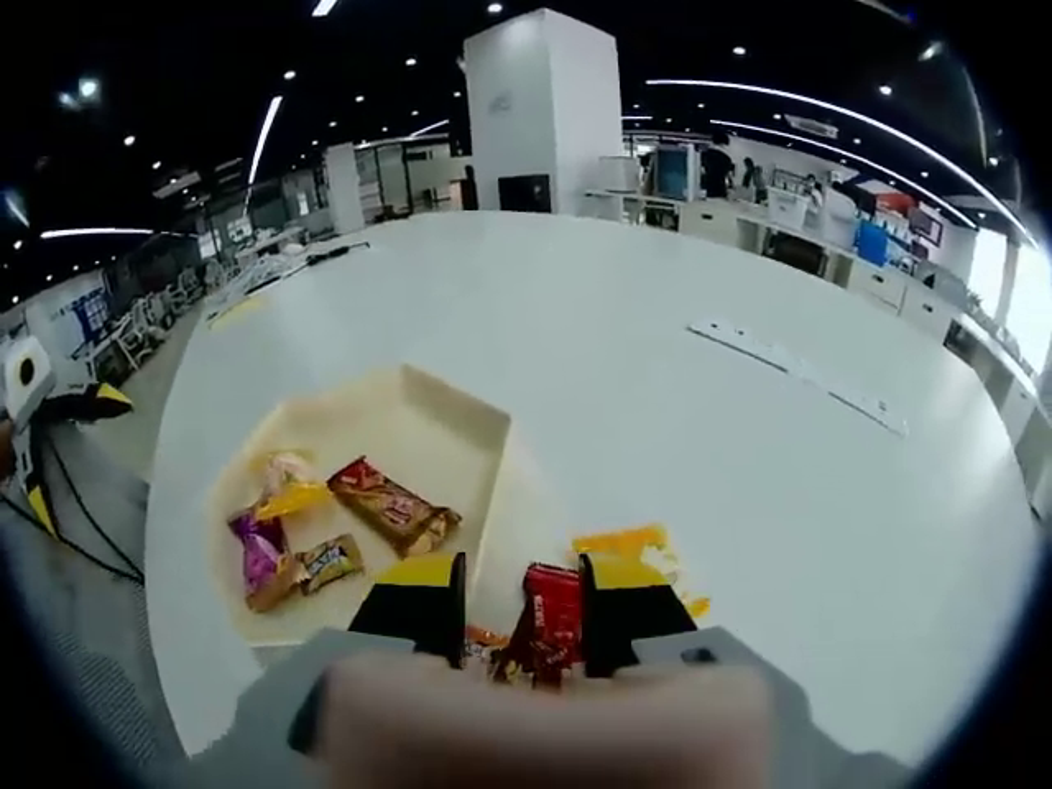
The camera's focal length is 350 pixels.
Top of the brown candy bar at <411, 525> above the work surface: 20 mm
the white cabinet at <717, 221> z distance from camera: 1682 mm
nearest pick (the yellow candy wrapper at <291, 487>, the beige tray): The yellow candy wrapper
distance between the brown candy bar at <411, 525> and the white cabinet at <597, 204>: 3070 mm
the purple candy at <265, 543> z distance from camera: 140 mm
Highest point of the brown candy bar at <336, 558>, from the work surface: 16 mm
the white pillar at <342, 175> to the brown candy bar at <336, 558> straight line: 6976 mm
